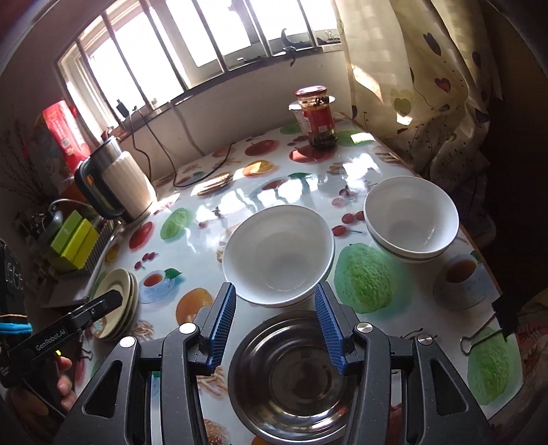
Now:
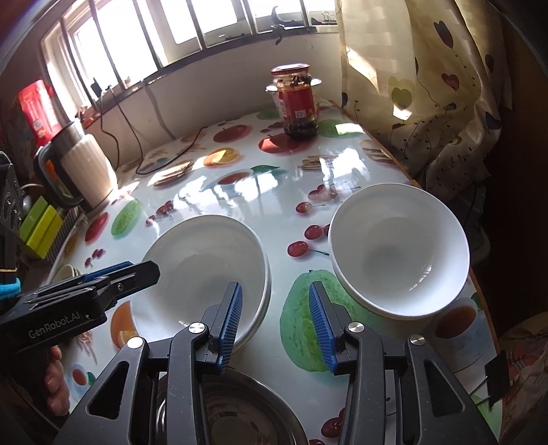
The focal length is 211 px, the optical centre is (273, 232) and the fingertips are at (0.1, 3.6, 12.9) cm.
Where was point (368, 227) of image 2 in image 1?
[387, 207]
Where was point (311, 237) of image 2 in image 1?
[347, 221]
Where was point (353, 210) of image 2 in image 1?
[376, 197]
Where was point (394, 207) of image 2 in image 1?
[403, 192]
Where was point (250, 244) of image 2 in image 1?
[315, 226]
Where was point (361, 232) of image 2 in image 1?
[384, 212]
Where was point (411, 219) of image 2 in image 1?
[416, 199]
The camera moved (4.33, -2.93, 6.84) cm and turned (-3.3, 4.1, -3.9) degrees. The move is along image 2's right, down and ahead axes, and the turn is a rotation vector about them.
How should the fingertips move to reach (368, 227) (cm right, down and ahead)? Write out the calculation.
Match in image 1: (387, 207)
Lens distortion: too large to triangulate
Depth by eye ~ 15.8 cm
Right of the camera ~ 7.6 cm
Down from the camera ~ -0.4 cm
From the fingertips = (right, down, depth) - fingertips = (7.6, -0.4, 15.8) - (0.1, 3.6, 12.9) = (7.5, -4.0, 2.9) cm
Would closing now pinch that exact spot? no
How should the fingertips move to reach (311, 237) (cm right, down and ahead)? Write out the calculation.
Match in image 1: (347, 221)
Lens distortion: small
Corrected for the turn = (347, 221) rotated by (3.3, -4.1, 3.9) degrees = (332, 214)
Shift in y = 214 - 237 = -23 px
Pixels from centre = 214 - 232 = -18 px
Depth = (focal length * move down - pixels from centre * move ahead) / shift = (211 * (-2.93) - (-18) * 6.84) / (-23) = (-618.23 - (-123.12)) / (-23) = -495.11 / (-23) = 21.5 cm
Right of the camera = (x - centre x) * depth / focal length = (311 - 273) * 21.5 / 211 = 3.9 cm
Down from the camera = (y - centre y) * depth / focal length = (237 - 232) * 21.5 / 211 = 0.5 cm
From the fingertips = (right, down, depth) - fingertips = (3.9, 0.5, 21.5) - (0.1, 3.6, 12.9) = (3.8, -3.1, 8.6) cm
Would closing now pinch that exact spot? no
